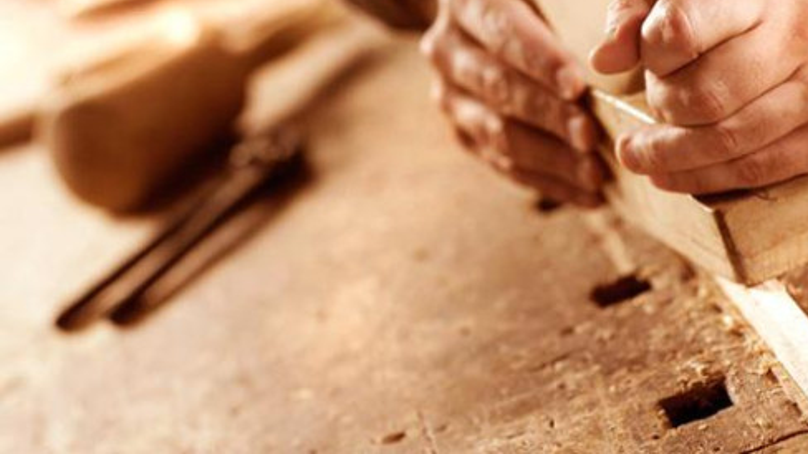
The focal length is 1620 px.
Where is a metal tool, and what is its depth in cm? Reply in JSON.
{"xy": [187, 231], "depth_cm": 91.5}
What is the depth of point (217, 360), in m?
0.753
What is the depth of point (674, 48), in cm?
56.8
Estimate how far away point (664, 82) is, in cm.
58.6
